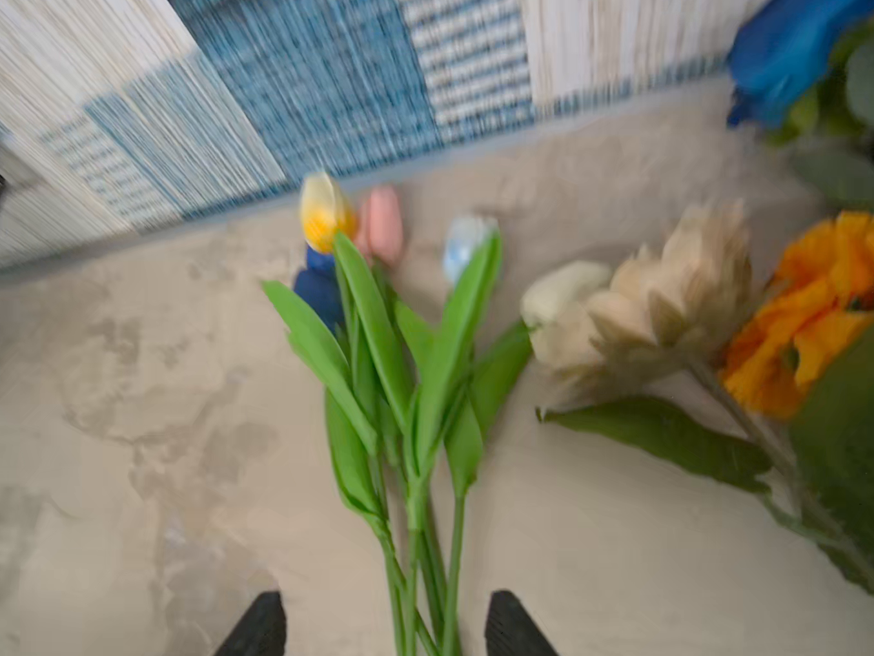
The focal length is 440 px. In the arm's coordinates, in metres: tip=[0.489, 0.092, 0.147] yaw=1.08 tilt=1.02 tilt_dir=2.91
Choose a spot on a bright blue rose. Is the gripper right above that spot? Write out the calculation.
Bright blue rose: pixel (785, 41)
Going straight down, the gripper lands at: (488, 623)
Offset right in the image ≈ 0.164 m
Offset up in the image ≈ 0.204 m
Image right, in the arm's axes = (cos(yaw), sin(yaw)) = (cos(1.08), sin(1.08)) = (0.471, 0.882)
Image up, in the arm's axes = (-sin(yaw), cos(yaw)) = (-0.882, 0.471)
Move = offset right × image right + offset up × image up = 0.164 × (0.471, 0.882) + 0.204 × (-0.882, 0.471) = (-0.103, 0.241) m
New position = tip + move = (0.489, 0.092) + (-0.103, 0.241) = (0.386, 0.333) m
Distance to move = √((-0.103)² + 0.241²) = 0.262 m
Lined up (within 0.02 m)? 0.262 ≥ 0.02, so no
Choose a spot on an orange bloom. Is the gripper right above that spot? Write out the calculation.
Orange bloom: pixel (837, 277)
Going straight down, the gripper lands at: (488, 623)
Offset right in the image ≈ 0.141 m
Offset up in the image ≈ 0.096 m
Image right, in the arm's axes = (cos(yaw), sin(yaw)) = (cos(1.08), sin(1.08)) = (0.471, 0.882)
Image up, in the arm's axes = (-sin(yaw), cos(yaw)) = (-0.882, 0.471)
Move = offset right × image right + offset up × image up = 0.141 × (0.471, 0.882) + 0.096 × (-0.882, 0.471) = (-0.018, 0.170) m
New position = tip + move = (0.489, 0.092) + (-0.018, 0.170) = (0.471, 0.262) m
Distance to move = √((-0.018)² + 0.170²) = 0.171 m
Lined up (within 0.02 m)? 0.171 ≥ 0.02, so no
